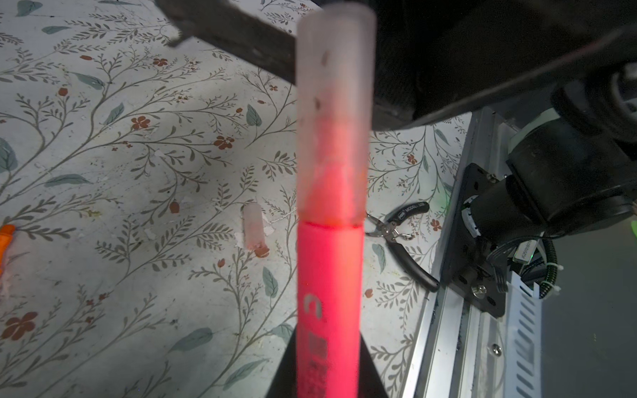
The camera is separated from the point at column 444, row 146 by 0.364 m.
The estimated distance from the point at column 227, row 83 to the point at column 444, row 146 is 0.319 m.
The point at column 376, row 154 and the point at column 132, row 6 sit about 0.356 m from each other.
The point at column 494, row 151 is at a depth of 0.404 m.
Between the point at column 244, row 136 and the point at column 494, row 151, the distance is 0.412 m.
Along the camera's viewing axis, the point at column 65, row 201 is 0.183 m out.
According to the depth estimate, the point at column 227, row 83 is 0.293 m from the camera.
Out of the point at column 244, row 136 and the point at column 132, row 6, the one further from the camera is the point at column 132, row 6.
